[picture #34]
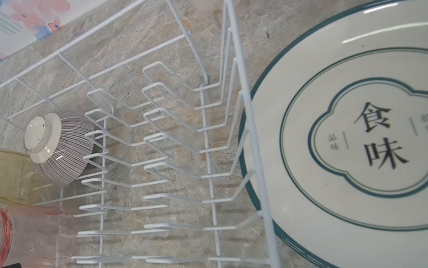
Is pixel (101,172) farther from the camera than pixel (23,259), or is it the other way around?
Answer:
Pixel (101,172).
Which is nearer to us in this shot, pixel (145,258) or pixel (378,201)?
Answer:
Pixel (378,201).
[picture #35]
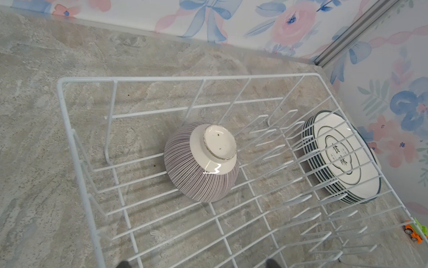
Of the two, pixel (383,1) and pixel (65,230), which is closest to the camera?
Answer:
Pixel (65,230).
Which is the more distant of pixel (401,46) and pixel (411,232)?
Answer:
Pixel (401,46).
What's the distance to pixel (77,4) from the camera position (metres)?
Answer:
Around 0.374 m.
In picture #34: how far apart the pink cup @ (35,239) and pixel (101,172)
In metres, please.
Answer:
Around 0.121 m.
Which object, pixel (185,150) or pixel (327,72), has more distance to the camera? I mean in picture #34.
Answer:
Pixel (185,150).
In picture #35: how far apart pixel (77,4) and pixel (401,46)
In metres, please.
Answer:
Around 0.798 m.
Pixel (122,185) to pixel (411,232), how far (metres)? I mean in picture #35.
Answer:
Around 0.676 m.
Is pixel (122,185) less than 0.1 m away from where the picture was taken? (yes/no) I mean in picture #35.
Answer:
No.
